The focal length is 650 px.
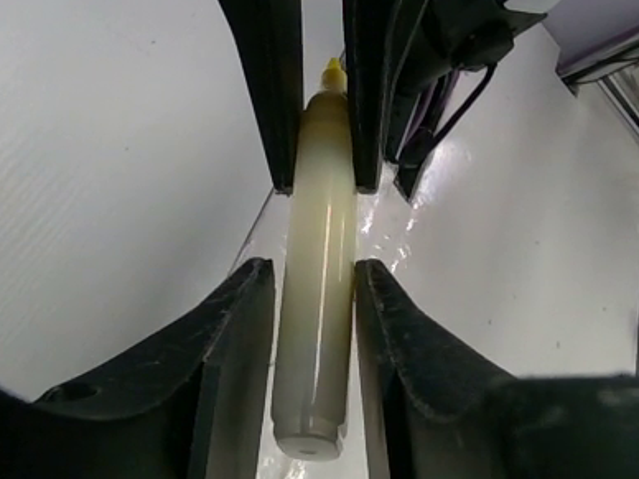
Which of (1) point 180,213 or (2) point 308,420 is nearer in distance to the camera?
(2) point 308,420

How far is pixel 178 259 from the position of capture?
1.259ft

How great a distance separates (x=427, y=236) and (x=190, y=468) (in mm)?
492

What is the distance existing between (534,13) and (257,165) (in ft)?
0.745

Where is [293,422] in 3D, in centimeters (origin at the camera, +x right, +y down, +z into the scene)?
(-0.4, 3.2, 11.6)

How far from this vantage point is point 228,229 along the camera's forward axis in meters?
0.413

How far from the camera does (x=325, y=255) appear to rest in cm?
13.1

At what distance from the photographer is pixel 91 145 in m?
0.364

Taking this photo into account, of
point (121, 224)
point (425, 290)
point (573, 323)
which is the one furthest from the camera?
point (573, 323)

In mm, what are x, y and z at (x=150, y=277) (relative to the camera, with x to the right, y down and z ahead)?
(-95, 21, 368)

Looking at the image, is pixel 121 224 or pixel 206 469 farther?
pixel 121 224

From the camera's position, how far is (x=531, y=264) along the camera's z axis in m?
0.651

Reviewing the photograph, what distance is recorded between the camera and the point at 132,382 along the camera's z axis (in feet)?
0.255

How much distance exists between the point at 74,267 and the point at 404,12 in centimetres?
25.1

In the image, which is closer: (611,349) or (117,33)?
(117,33)

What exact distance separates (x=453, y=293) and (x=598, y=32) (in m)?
0.460

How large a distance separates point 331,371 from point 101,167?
0.282 metres

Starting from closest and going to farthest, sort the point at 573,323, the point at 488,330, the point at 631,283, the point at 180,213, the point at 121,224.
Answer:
the point at 121,224 < the point at 180,213 < the point at 488,330 < the point at 573,323 < the point at 631,283

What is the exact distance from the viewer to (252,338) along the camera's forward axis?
0.368 ft

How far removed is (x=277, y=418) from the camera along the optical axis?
118 mm

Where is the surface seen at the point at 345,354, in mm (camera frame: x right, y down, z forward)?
(5, 22, 124)

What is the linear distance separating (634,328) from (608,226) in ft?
0.419

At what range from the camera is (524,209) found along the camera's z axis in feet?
2.199
